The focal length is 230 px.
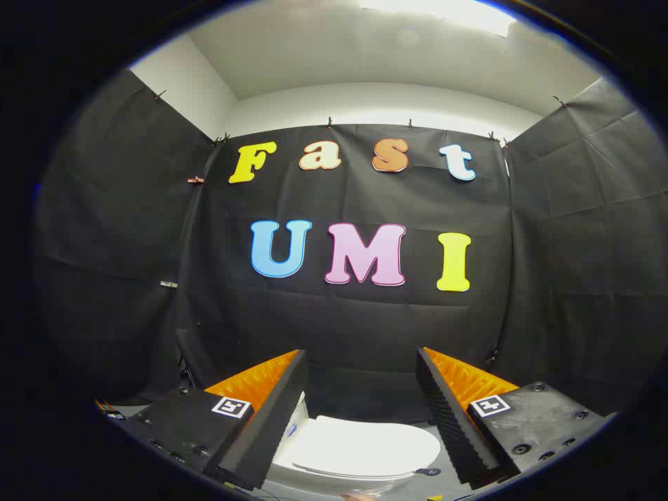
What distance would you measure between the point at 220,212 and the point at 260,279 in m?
0.533

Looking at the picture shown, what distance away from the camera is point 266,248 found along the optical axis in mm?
1064

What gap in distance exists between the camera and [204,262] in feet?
3.641

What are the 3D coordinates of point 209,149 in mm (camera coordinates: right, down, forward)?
(-1008, -904, 1424)

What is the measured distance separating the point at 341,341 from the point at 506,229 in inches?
39.85

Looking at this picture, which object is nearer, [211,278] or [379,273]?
[379,273]

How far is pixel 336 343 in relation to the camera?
2.944 feet

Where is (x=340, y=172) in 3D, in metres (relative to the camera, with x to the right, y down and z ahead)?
(0.024, -0.464, 1.128)

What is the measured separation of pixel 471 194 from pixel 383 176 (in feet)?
1.548

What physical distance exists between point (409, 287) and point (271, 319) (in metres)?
0.634

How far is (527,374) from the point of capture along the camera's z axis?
558 millimetres

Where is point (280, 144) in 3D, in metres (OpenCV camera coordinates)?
(-0.363, -0.766, 1.276)

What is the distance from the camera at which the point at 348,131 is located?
1222mm

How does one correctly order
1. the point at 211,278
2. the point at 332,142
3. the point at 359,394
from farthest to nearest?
the point at 332,142 → the point at 211,278 → the point at 359,394

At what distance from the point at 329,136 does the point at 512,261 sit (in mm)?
1296

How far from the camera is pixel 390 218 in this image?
1.011 m

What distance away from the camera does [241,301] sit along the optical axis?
1.019 metres

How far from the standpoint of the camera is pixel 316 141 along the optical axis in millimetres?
1230

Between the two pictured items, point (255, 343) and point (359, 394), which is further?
point (255, 343)

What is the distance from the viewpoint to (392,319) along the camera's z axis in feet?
2.910

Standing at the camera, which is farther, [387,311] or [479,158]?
[479,158]

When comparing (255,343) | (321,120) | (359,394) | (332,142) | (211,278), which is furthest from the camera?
(321,120)

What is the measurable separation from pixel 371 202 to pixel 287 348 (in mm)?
873
